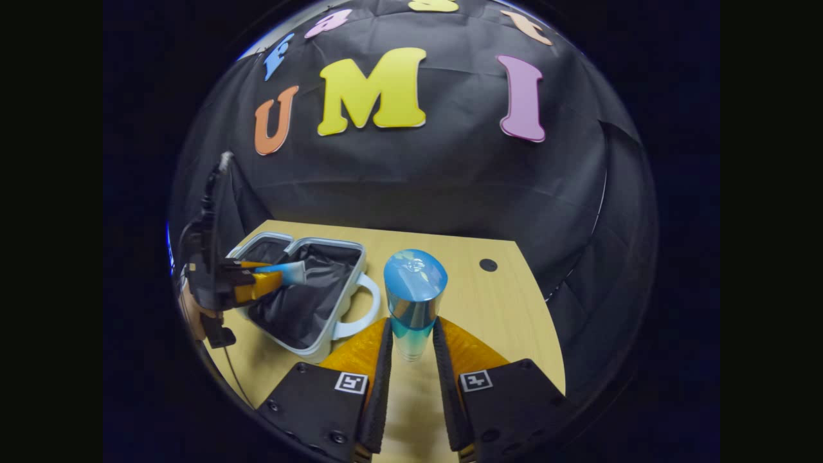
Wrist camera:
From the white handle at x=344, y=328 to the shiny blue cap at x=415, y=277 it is 32.9 cm.
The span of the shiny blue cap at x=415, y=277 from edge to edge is 3.0 cm.
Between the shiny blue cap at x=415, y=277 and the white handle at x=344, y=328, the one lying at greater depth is the white handle.
